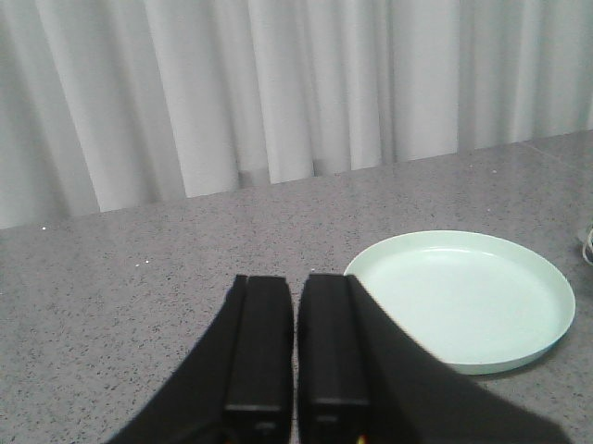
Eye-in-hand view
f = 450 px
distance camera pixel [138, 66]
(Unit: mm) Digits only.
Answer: 659
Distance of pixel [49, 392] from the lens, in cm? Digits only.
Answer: 37
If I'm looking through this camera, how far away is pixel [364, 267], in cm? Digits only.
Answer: 45
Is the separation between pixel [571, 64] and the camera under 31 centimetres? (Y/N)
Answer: N.
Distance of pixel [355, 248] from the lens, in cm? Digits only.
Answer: 51
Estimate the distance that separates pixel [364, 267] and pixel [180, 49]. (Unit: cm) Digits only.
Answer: 40
